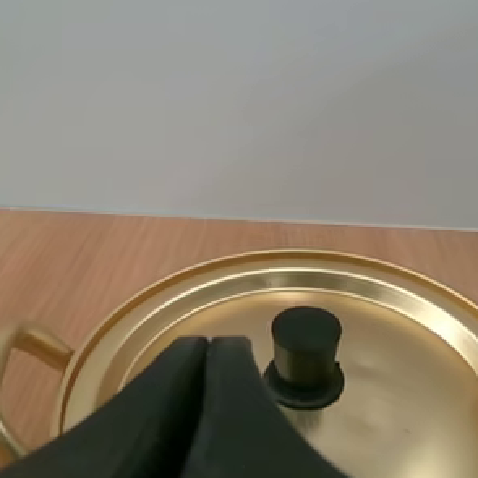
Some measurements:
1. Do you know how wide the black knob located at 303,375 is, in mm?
20 mm wide.
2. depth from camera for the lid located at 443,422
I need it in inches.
The depth is 8.2 in.
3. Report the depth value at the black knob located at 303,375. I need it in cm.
Roughly 20.4 cm from the viewpoint.
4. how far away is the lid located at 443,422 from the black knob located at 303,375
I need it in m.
0.050 m or so.
